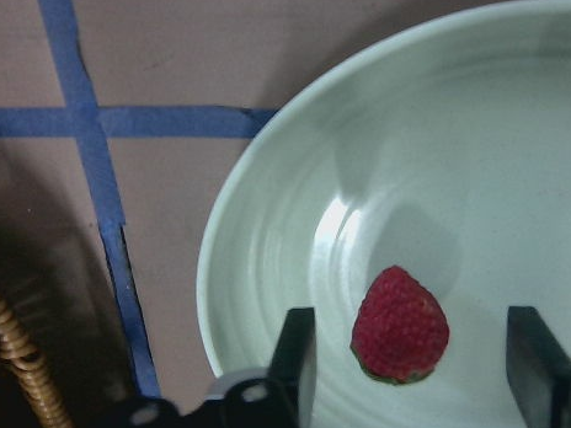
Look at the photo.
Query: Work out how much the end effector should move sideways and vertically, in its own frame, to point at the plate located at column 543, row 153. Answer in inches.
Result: right by 1.5 inches / up by 1.9 inches
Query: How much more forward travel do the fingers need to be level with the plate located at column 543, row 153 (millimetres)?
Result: 19 millimetres
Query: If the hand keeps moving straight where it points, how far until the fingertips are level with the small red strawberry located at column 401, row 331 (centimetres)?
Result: 1.1 centimetres
